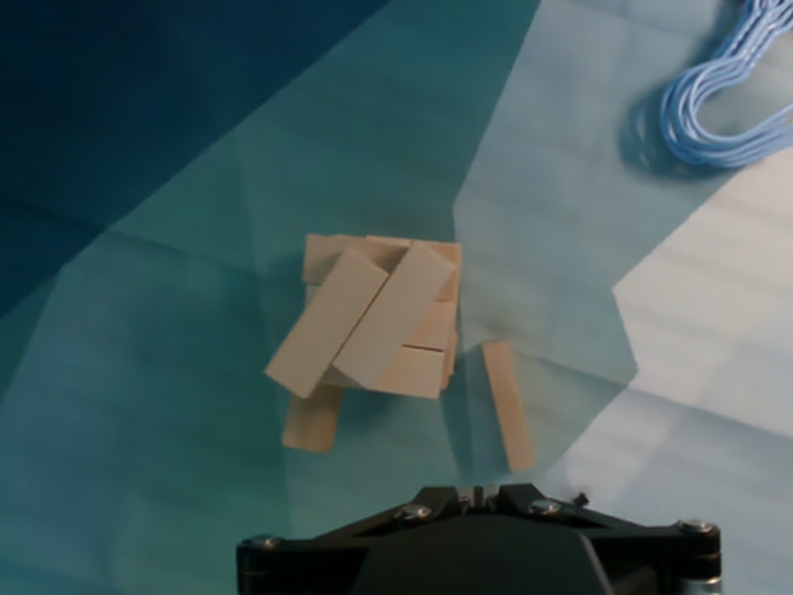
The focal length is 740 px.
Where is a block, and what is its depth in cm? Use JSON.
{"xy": [314, 341], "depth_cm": 36.9}
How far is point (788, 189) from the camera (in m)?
0.452
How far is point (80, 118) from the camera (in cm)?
44.7
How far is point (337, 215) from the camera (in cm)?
45.2
